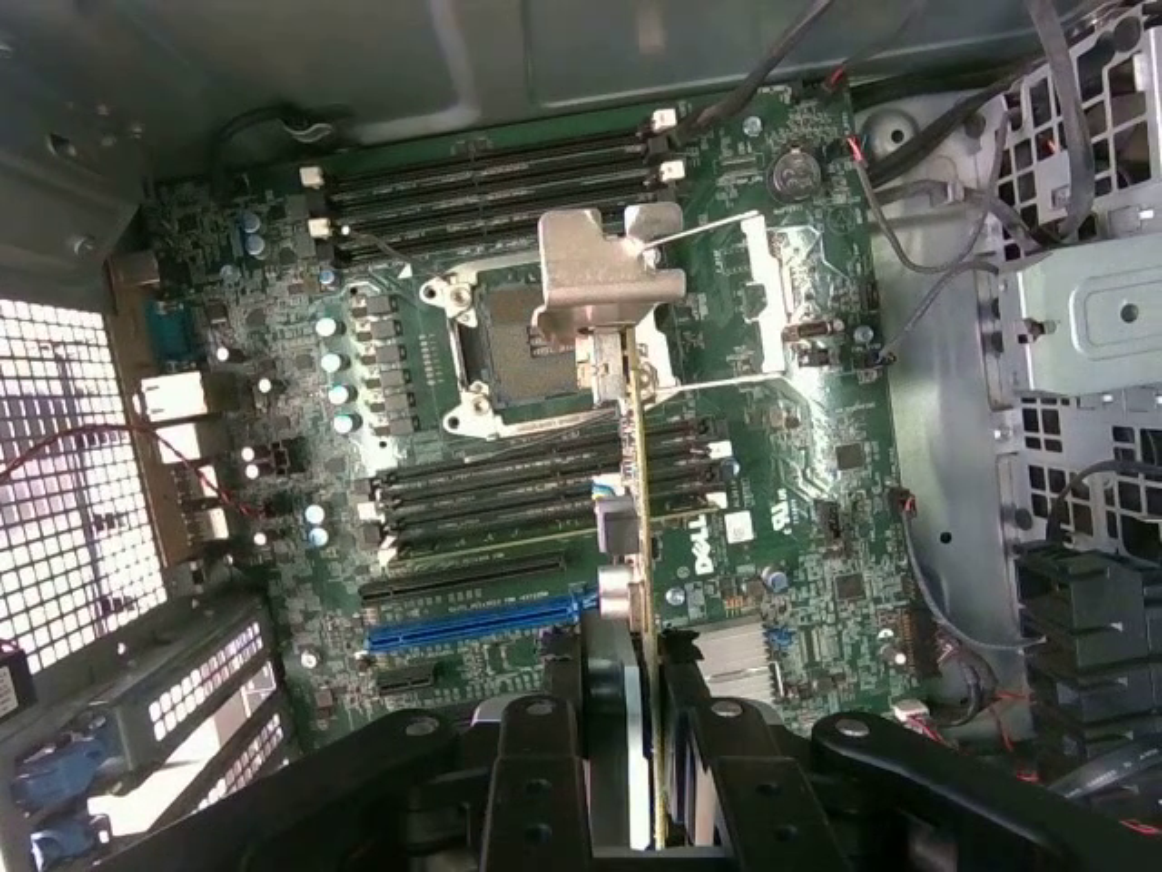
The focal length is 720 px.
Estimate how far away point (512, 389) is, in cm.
30.5
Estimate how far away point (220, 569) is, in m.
0.30
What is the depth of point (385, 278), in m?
0.30
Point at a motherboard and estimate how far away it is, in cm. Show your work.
Location: (413, 449)
Edge pixels: (182, 490), (886, 396)
Size in the image = sqrt((886 - 182)**2 + (490 - 396)**2) = 710 px
Real size ~ 30.1 cm
Depth = focal length * real size / size in the image = 720 * 30.1 / 710 = 30.5 cm
